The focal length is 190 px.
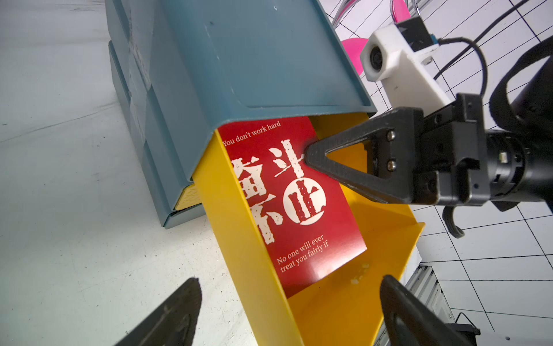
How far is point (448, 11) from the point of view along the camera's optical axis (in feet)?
1.763

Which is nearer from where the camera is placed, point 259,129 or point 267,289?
point 267,289

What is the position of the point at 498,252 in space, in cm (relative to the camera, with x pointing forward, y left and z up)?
(51.7, -56.8, -19.6)

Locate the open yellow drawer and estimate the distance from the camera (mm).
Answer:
(344, 314), 139 mm

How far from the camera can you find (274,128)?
15.7cm

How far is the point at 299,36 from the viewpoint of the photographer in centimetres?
17.2

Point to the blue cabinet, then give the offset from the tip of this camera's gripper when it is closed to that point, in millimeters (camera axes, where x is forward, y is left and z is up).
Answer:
(239, 60), offset (16, 27, 112)

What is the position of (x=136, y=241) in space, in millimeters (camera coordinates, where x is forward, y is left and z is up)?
(225, 173, -74)

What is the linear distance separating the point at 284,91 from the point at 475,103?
4.74 inches

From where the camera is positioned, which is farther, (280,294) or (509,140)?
(509,140)

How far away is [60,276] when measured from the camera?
0.599 ft

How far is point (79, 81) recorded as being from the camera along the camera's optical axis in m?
0.247

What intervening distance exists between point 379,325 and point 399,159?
0.103m

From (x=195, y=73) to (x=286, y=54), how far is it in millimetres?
78

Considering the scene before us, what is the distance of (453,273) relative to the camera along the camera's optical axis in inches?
23.42

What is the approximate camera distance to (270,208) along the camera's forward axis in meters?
0.148

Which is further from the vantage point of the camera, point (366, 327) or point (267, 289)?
point (366, 327)

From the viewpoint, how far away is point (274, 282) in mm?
93

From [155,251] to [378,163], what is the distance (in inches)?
10.31
